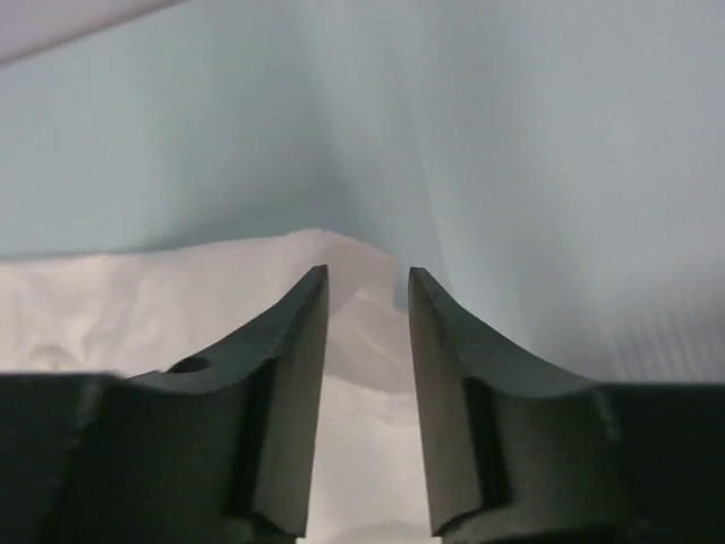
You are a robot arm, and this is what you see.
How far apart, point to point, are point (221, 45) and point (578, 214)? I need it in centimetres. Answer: 34.0 cm
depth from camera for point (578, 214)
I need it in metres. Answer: 0.363 m
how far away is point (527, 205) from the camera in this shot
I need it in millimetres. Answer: 367 mm
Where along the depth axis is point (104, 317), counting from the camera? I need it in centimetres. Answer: 39.5 cm
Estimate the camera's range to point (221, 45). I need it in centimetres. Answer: 38.7 cm
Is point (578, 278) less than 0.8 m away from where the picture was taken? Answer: yes
